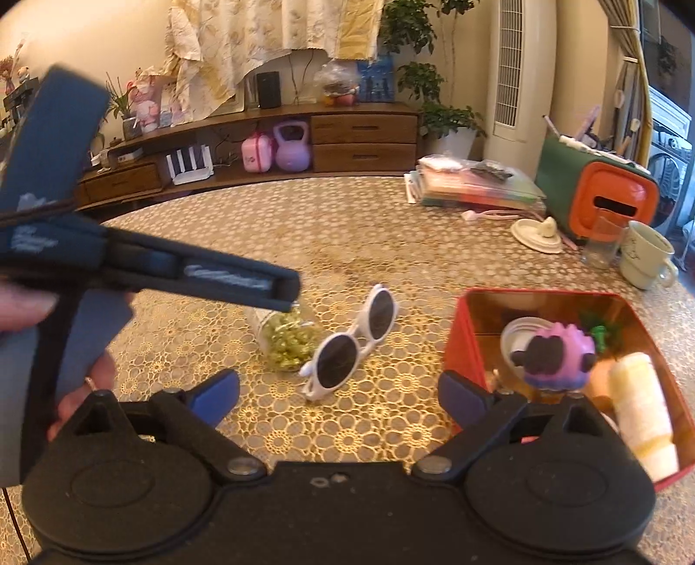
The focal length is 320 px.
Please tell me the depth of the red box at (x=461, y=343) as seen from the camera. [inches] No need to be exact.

around 8 inches

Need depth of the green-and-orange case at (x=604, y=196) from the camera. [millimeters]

around 336 millimeters

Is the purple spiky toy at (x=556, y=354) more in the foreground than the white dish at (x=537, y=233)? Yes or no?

yes

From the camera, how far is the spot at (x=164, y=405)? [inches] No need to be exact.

around 3 inches

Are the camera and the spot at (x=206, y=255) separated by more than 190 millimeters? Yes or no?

no

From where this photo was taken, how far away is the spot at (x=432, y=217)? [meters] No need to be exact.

around 0.46 meters

